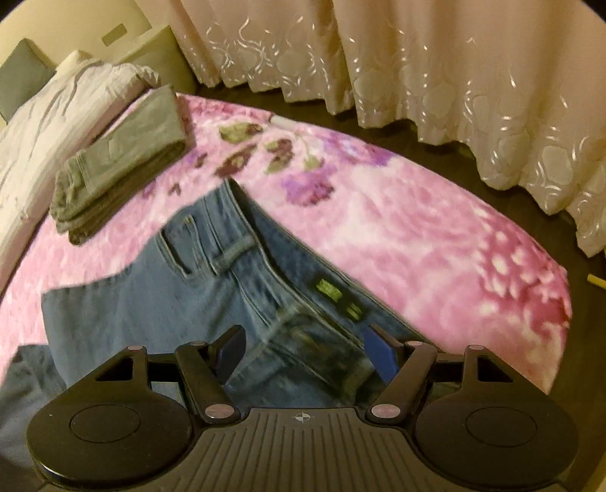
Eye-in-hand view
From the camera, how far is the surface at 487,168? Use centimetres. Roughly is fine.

68 cm

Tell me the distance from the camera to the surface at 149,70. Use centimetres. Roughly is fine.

56 cm

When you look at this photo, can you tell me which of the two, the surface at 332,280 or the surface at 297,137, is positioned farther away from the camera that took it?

the surface at 297,137

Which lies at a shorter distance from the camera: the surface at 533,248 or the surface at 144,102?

the surface at 533,248

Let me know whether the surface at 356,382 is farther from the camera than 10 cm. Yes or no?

yes

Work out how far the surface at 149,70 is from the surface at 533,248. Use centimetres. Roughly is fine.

89 cm

